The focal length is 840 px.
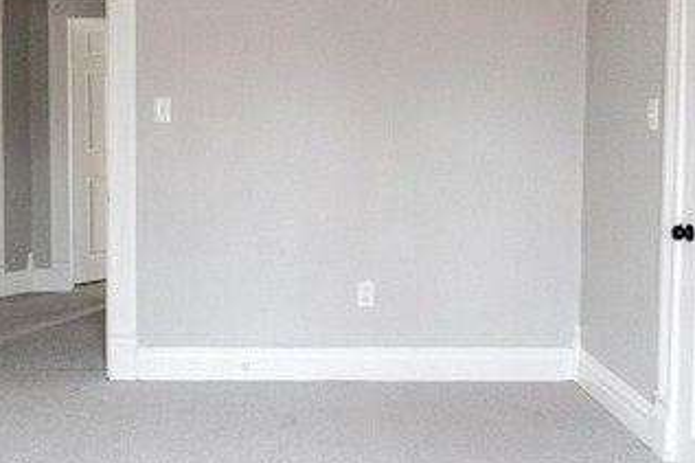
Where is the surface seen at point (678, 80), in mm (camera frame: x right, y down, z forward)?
(1221, -571, 3277)

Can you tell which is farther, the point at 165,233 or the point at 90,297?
the point at 90,297

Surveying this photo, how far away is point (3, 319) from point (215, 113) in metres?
2.21

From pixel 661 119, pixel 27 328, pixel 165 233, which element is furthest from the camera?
pixel 27 328

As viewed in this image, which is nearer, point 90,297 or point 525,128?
point 525,128

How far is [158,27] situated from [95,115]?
2556 millimetres

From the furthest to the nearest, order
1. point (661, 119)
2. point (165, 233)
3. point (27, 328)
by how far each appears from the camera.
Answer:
1. point (27, 328)
2. point (165, 233)
3. point (661, 119)

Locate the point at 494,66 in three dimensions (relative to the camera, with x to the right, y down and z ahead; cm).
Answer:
(70, -80, 414)

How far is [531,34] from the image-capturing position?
414 cm

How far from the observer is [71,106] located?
6.02m

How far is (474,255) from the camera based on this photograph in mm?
4262

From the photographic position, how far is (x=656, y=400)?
11.4 ft

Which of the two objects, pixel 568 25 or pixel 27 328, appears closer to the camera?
pixel 568 25

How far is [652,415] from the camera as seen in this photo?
11.5 feet

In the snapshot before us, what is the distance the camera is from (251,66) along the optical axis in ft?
13.1

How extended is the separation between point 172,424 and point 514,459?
137 cm

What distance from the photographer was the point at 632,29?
12.0 feet

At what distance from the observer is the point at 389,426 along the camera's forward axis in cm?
363

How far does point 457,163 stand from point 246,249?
1.11 meters

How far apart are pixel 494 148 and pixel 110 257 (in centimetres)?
195

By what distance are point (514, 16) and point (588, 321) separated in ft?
4.92

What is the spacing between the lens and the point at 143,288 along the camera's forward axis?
406 centimetres

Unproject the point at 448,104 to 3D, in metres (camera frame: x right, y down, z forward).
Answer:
(0.48, -0.62, 4.14)
